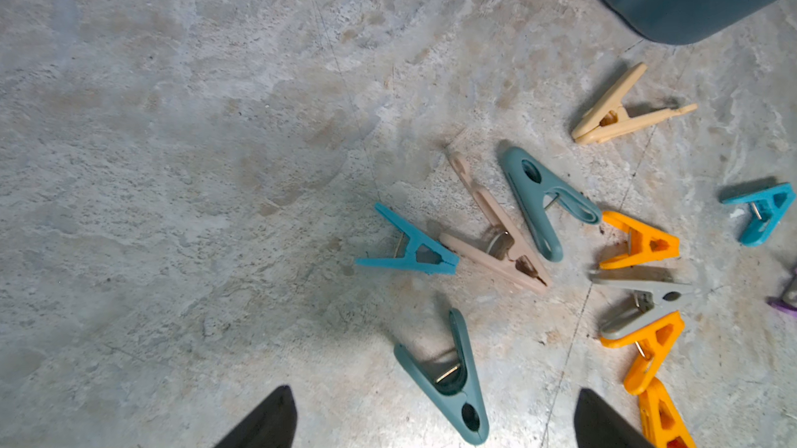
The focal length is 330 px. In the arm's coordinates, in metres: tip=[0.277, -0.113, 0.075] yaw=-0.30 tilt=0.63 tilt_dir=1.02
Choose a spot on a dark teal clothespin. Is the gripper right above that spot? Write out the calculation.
Dark teal clothespin: at (448, 378)
Spot straight below the gripper: (410, 339)
Offset right in the picture ~ 0.019 m
Offset up in the picture ~ -0.016 m
Picture right, in the arm's axes = (cos(yaw), sin(yaw)) = (cos(-0.30), sin(-0.30)) = (0.955, -0.296)
Picture up, in the arm's axes = (-sin(yaw), cos(yaw)) = (0.296, 0.955)
Move = offset right * picture right + offset up * picture up = 0.019 * (0.955, -0.296) + (-0.016) * (0.296, 0.955) = (0.013, -0.021) m
New position = tip + move = (0.277, -0.113) + (0.013, -0.021) = (0.290, -0.134) m
Distance to move = sqrt(0.013**2 + (-0.021)**2) = 0.025 m
Lined up (within 0.02 m)? 0.025 >= 0.02, so no
